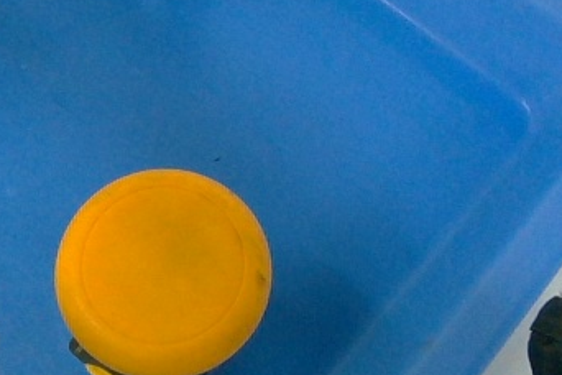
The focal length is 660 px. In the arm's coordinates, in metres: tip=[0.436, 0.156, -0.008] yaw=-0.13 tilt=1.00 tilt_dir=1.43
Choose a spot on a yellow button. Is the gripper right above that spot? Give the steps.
Yellow button: at (161, 273)
Spot straight below the gripper: (251, 339)
Gap right in the picture ≈ -0.016 m
Gap up in the picture ≈ 0.011 m
Picture right, in the arm's axes = (cos(yaw), sin(yaw)) = (cos(-0.13), sin(-0.13)) = (0.992, -0.130)
Picture up, in the arm's axes = (-sin(yaw), cos(yaw)) = (0.130, 0.992)
Move = gap right × picture right + gap up × picture up = -0.016 × (0.992, -0.130) + 0.011 × (0.130, 0.992) = (-0.014, 0.013) m
Target = tip + move = (0.436, 0.156) + (-0.014, 0.013) = (0.422, 0.169) m
Length of the move = √((-0.014)² + 0.013²) = 0.019 m
Lined up (within 0.02 m)? 0.019 < 0.02, so yes
